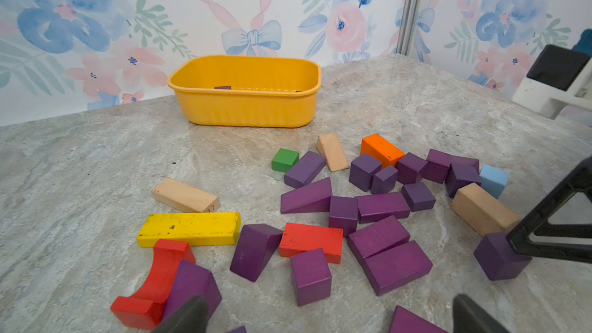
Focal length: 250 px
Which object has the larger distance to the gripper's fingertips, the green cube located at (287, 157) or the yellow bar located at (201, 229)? the green cube
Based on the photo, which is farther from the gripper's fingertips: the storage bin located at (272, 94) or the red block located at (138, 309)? the storage bin
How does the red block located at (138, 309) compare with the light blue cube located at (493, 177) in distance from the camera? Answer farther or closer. closer
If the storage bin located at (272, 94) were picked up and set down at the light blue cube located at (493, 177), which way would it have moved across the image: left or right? right
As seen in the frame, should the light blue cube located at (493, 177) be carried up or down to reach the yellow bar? down
